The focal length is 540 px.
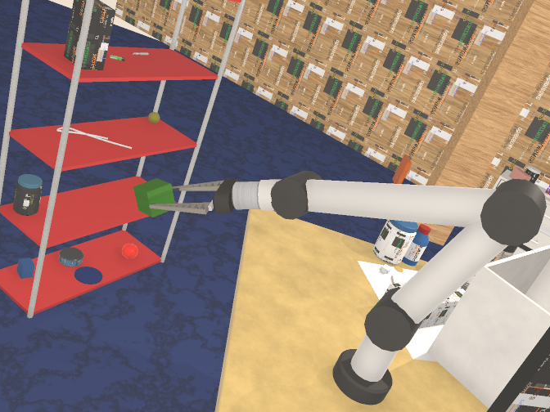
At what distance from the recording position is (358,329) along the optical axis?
106.7cm

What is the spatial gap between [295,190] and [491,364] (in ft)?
1.575

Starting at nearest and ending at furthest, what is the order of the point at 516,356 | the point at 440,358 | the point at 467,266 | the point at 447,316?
the point at 467,266 → the point at 516,356 → the point at 440,358 → the point at 447,316

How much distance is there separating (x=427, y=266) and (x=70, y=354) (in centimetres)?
130.3

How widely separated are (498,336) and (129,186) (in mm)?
1560

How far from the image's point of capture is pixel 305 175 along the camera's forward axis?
0.989 metres

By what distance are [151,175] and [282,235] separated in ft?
5.809

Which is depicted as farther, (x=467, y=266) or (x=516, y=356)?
(x=516, y=356)

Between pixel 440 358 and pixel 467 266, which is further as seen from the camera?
pixel 440 358

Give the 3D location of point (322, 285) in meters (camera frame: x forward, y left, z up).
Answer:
(1.158, -0.101, -0.171)

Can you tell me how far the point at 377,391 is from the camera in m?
0.877

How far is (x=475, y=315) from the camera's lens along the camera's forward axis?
0.997 metres

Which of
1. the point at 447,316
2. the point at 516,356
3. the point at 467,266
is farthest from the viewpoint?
the point at 447,316

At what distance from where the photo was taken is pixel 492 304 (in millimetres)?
973

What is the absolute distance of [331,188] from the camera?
91.7 cm

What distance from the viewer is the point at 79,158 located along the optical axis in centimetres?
163.2

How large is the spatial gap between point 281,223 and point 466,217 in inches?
25.09

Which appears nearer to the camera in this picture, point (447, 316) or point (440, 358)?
point (440, 358)

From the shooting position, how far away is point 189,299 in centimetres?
212.9

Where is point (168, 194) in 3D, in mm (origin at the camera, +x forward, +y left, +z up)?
(1047, 205, 23)

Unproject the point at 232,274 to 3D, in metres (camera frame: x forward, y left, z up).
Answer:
(2.377, 0.184, -0.299)

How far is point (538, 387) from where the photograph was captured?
0.474m

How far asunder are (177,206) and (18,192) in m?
0.947
